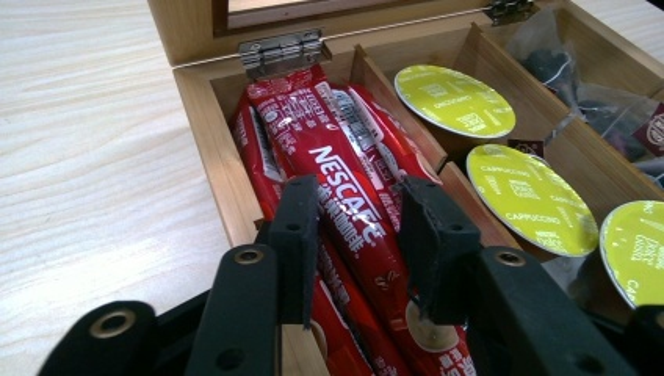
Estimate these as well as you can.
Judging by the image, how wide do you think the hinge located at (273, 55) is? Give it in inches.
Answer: About 0.6 in, judging by the image.
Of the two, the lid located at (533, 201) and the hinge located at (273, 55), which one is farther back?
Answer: Looks like the hinge.
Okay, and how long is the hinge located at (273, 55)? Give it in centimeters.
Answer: close to 3.6 cm
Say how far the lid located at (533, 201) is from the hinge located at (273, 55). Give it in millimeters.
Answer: It's about 116 mm.
